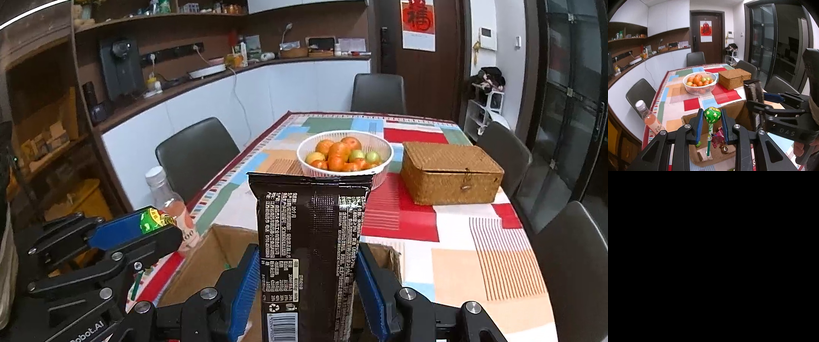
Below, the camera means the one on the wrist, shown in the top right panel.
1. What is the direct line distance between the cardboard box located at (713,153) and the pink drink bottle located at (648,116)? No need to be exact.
~11 in.
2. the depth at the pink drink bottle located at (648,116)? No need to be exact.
~9 in.
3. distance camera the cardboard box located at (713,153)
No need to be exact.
~9 in.
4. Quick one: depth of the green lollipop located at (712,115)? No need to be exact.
~4 in.
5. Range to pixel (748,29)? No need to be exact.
~59 in.
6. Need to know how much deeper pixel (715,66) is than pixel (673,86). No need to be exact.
~16 in.
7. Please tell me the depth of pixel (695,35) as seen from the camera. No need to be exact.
~78 in.
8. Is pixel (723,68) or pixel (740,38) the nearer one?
Pixel (723,68).
